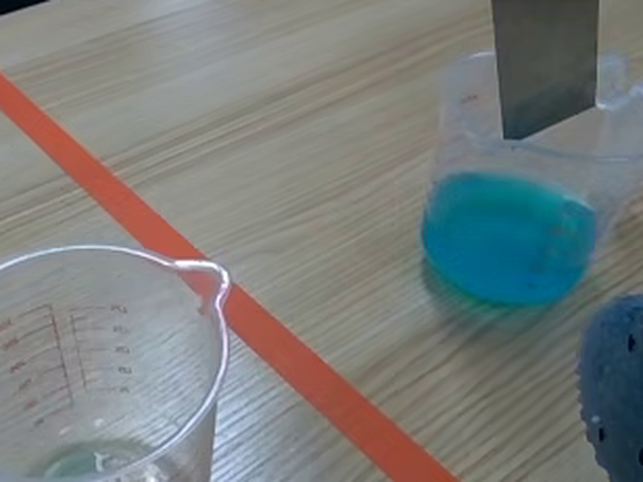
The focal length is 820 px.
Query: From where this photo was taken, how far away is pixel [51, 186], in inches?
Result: The depth is 16.9 inches.
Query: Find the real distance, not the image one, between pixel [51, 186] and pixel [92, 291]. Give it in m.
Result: Roughly 0.180 metres in a straight line.
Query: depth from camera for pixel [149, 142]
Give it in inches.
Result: I'd estimate 18.3 inches.
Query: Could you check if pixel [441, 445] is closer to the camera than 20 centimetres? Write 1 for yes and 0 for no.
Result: 0
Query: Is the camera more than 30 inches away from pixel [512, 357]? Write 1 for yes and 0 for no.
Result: 0
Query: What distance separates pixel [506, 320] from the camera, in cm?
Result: I'd estimate 37.9 centimetres.
